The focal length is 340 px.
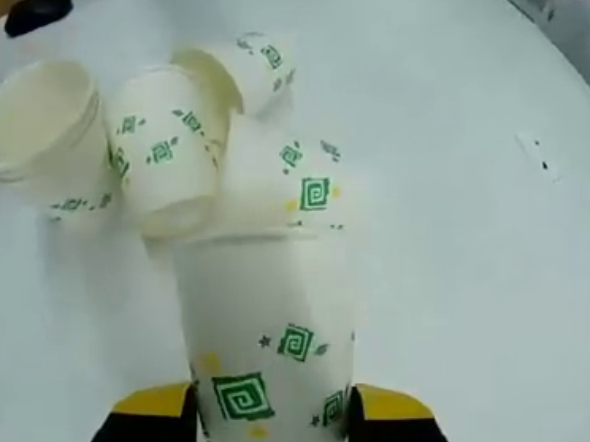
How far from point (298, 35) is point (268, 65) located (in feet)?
0.475

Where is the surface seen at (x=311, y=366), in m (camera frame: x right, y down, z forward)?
(0.005, 0.040, 0.086)

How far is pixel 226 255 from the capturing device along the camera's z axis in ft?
0.284

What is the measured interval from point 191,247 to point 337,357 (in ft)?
0.174

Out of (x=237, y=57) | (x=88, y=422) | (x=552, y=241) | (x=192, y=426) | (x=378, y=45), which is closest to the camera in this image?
(x=192, y=426)

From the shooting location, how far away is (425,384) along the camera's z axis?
0.619 ft

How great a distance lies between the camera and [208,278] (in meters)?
0.088

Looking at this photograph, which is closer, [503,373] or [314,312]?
[314,312]

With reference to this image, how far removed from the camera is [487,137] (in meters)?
0.309

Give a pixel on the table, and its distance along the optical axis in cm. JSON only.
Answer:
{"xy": [476, 137], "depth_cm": 30.4}

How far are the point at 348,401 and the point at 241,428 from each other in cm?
3.6

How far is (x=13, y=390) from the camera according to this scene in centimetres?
12.9

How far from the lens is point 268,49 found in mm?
207

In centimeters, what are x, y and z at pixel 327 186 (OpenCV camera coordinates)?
(1.6, -1.7, 16.6)

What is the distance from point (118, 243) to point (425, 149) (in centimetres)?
25.6

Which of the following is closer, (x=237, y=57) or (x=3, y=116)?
(x=3, y=116)

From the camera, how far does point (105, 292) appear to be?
0.566ft

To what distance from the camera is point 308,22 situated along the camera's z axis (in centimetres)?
32.8
